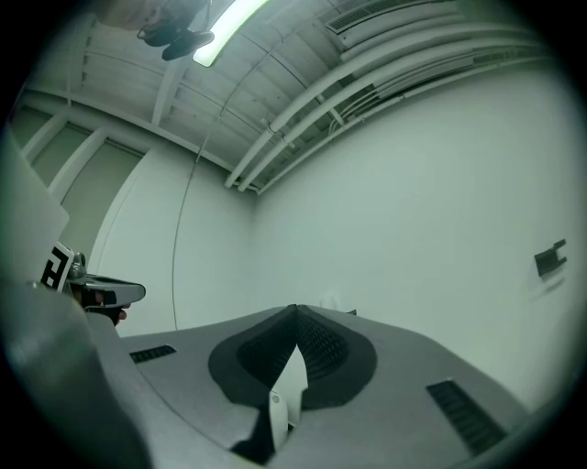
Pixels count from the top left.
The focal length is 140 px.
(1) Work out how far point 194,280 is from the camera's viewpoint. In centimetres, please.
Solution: It's 116.3 centimetres away.
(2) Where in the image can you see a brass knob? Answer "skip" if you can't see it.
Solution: skip
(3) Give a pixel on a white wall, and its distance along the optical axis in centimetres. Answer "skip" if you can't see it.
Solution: 414,201, 64.3 centimetres
